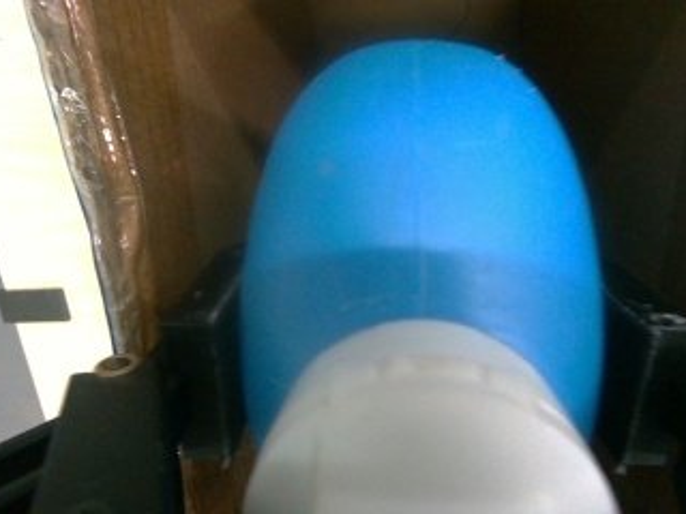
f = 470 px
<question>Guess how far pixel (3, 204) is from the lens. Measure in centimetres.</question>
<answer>Approximately 27.7 centimetres.</answer>
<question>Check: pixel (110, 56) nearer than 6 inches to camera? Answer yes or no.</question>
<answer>yes</answer>
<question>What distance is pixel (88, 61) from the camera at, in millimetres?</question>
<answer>63 millimetres or so.</answer>
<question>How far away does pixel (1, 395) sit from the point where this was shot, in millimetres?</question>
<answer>It's roughly 1148 millimetres from the lens.</answer>
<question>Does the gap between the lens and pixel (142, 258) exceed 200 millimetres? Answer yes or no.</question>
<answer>no</answer>
